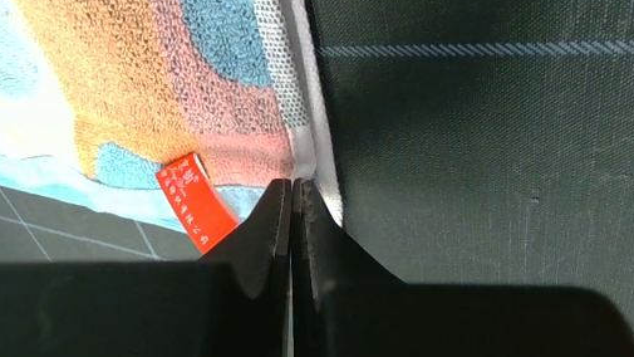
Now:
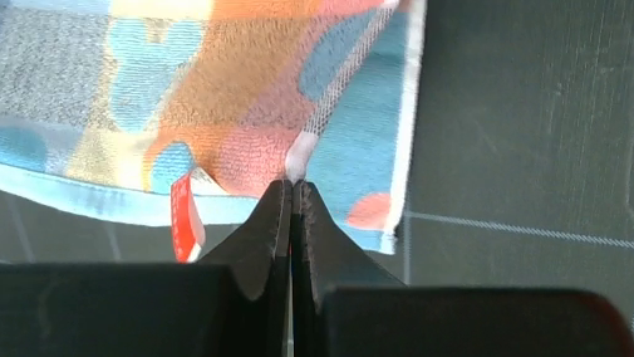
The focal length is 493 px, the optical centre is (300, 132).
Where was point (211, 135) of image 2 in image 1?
hidden
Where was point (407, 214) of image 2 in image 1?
hidden
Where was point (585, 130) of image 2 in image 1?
[579, 250]
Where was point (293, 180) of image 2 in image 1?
on the gripper
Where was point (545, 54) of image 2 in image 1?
[508, 150]
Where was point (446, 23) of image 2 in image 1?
[354, 100]
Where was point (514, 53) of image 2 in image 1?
[460, 145]
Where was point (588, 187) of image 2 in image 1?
hidden
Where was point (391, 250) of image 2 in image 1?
hidden
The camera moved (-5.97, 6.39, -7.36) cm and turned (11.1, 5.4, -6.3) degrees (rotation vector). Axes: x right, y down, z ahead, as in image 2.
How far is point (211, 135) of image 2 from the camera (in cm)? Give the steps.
Same point in image 1: hidden, so can't triangulate
Depth ≈ 19.7 cm
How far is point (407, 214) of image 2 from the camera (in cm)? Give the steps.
Same point in image 1: hidden, so can't triangulate
Depth ≈ 24.7 cm
